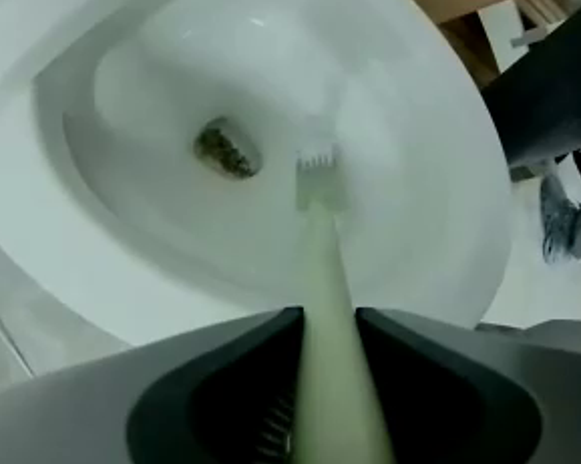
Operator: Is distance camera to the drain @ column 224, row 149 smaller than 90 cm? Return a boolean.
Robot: true
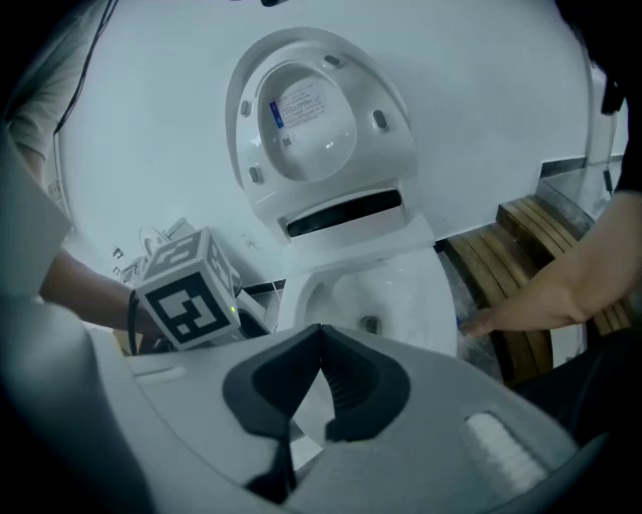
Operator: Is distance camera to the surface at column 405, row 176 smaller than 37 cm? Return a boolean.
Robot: true
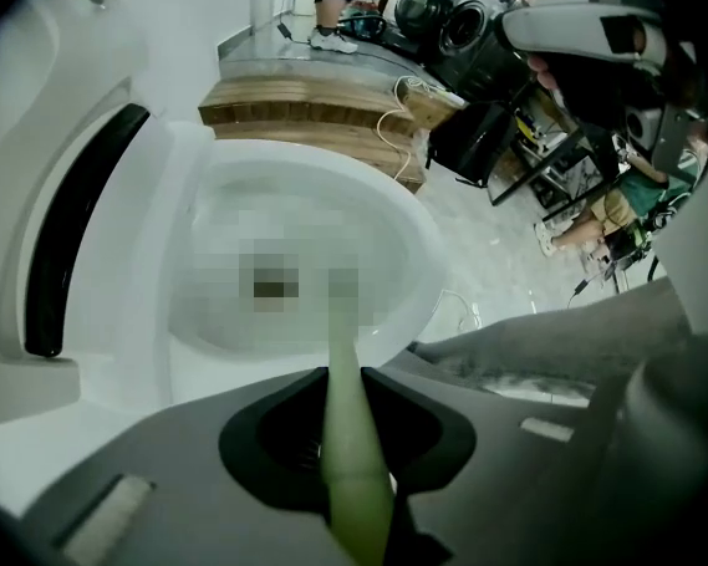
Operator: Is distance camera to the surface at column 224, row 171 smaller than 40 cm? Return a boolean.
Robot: true
